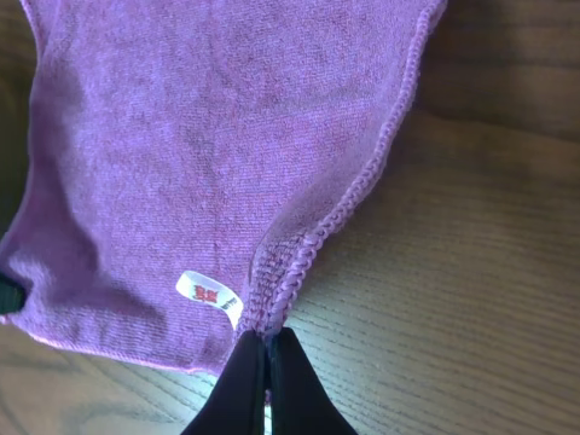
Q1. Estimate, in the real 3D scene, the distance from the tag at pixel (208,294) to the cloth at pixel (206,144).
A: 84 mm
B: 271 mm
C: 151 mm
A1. A

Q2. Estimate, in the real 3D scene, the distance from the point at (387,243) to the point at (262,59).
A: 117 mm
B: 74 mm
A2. A

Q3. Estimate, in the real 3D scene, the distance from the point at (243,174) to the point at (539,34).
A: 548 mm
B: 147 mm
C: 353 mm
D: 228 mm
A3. B

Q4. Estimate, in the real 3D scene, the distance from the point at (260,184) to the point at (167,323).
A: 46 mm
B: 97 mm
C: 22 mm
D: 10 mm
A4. B

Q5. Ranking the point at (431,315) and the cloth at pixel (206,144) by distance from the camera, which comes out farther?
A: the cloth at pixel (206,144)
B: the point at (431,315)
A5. A

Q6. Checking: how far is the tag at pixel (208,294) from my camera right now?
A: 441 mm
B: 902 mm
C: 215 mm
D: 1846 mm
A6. C

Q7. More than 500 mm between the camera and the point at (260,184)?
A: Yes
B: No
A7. B

